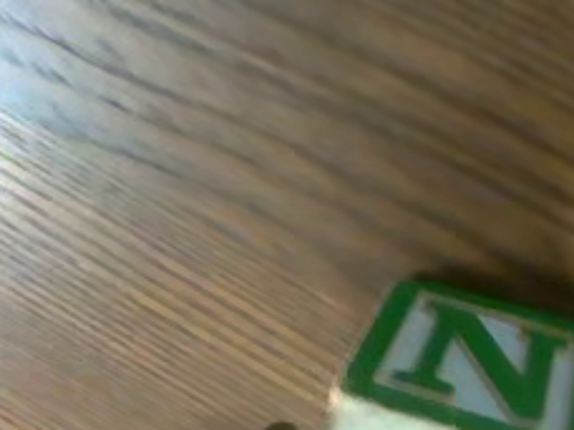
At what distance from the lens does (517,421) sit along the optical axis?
87mm

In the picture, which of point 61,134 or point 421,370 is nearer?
point 421,370

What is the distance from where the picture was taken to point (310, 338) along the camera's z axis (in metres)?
0.127

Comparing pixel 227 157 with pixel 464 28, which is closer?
pixel 464 28

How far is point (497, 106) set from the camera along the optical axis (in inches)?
4.03

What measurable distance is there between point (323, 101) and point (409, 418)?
0.045 m

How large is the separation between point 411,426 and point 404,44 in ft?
0.157

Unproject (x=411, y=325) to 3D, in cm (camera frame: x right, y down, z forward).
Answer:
(1.6, 1.4, 10.3)

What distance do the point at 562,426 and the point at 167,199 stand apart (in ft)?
0.220

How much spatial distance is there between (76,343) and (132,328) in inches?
0.46

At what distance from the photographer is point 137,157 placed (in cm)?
12.6

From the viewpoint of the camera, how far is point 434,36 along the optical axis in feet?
0.335

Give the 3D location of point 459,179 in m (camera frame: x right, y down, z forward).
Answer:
(0.023, -0.005, 0.108)

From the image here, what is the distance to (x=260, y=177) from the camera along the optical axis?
0.393 feet

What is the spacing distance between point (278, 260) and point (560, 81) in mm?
49

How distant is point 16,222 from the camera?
0.140 m

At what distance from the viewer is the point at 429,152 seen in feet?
0.356

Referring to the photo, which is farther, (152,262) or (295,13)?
(152,262)

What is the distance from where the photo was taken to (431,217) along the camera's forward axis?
112 mm

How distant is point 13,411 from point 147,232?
0.048 m

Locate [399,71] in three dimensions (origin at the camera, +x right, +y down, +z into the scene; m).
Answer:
(0.015, -0.019, 0.106)
